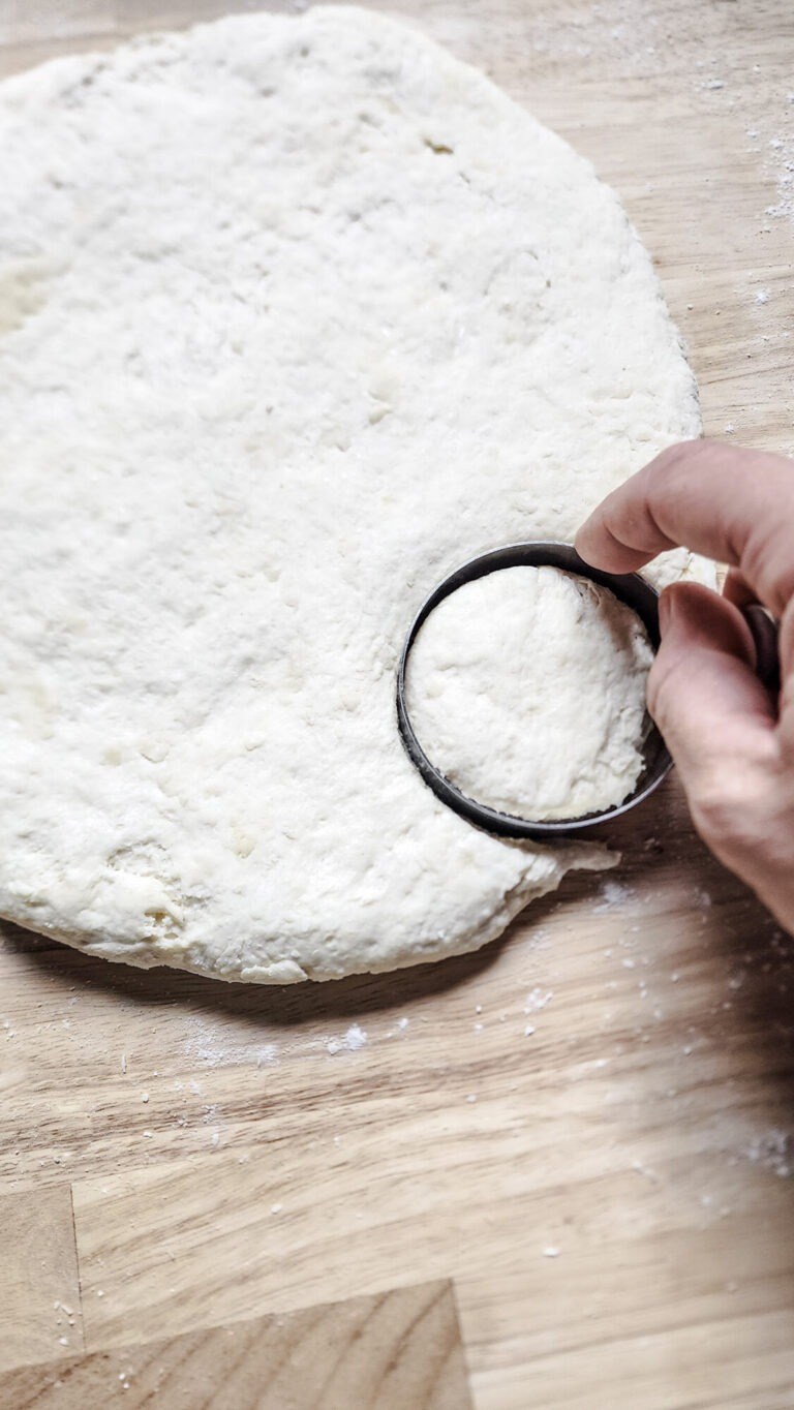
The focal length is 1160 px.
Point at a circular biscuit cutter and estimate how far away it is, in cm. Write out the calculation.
Location: (650, 732)
Opposite edges: (414, 763), (760, 605)
Size in the image = √((760 - 414)² + (763 - 605)²) = 380 px
Real size ≈ 8.4 cm
Depth = focal length · real size / size in the image = 1160 · 8.4 / 380 = 25.6 cm
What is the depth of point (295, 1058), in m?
0.267
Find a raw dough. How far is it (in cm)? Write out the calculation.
Location: (533, 694)
Opposite edges: (465, 584), (601, 809)
Size in the image = √((601 - 465)² + (809 - 584)²) = 263 px
Real size ≈ 5.7 cm
Depth = focal length · real size / size in the image = 1160 · 5.7 / 263 = 25.1 cm
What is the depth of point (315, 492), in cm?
26.1
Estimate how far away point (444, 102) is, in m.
0.277
